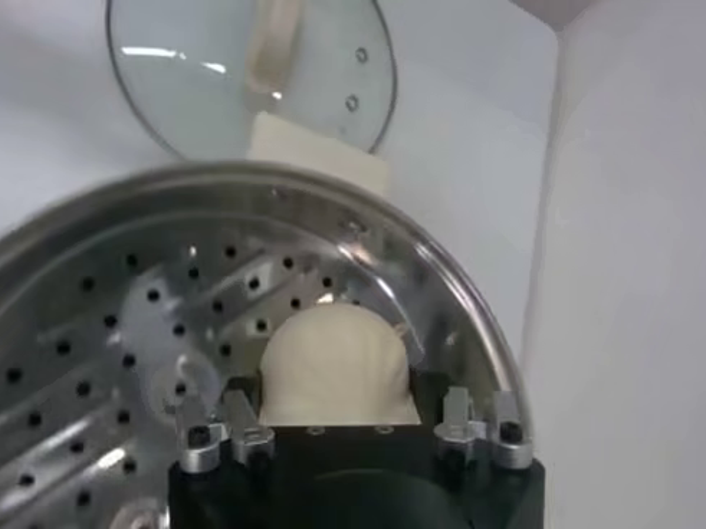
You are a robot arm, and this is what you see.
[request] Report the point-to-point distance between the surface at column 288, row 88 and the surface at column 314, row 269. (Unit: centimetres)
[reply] 25.1 cm
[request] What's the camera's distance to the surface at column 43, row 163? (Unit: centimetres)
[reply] 36.1 cm
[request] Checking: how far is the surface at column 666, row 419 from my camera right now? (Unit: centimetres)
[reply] 41.7 cm
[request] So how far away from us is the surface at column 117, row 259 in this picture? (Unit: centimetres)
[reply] 23.7 cm
